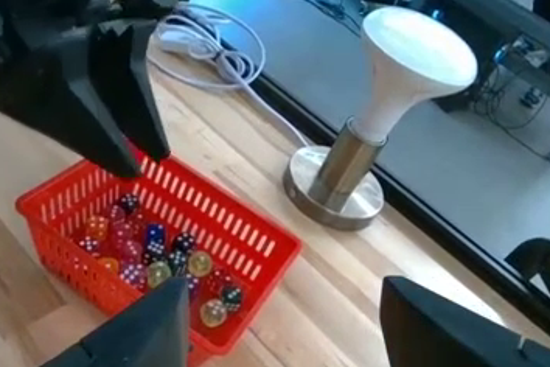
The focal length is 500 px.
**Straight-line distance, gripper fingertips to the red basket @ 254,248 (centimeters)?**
About 25.3 centimeters.

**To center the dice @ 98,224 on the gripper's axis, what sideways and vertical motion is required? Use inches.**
The alignment correction needed for the dice @ 98,224 in the gripper's frame is 4.5 inches to the left and 3.2 inches down.

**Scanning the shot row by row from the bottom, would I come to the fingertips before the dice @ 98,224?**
Yes.

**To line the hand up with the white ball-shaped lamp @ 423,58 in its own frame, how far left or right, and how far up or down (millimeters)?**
It's 121 millimeters to the right and 28 millimeters up.

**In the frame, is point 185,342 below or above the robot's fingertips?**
In the frame, point 185,342 is below the robot's fingertips.

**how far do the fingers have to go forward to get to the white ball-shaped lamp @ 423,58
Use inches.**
11.6 inches ahead.

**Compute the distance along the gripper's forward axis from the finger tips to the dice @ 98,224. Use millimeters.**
Estimated 231 millimeters.

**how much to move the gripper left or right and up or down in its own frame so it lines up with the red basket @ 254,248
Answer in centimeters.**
The in-plane displacement from the gripper axis to the red basket @ 254,248 amounts to 0.5 centimeters to the left and 9.9 centimeters down.

